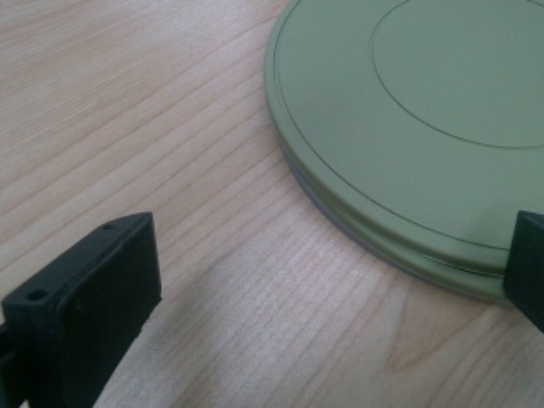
Operator: Work out how far the plate at x=459, y=119 is from the camera's viewpoint. (Unit: cm) No need to be exact.
Robot: Approx. 11 centimetres
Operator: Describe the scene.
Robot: A round green object, like a lid or a tin, sits on a light wood-grain surface at the upper right. Two black gripper fingers are visible at the left and right edges of the view.
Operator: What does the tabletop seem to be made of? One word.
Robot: Wood
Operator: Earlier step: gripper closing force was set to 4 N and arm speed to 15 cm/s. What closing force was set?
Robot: The closing force was set to 4 N.
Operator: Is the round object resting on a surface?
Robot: Yes, it is resting on the surface below it.
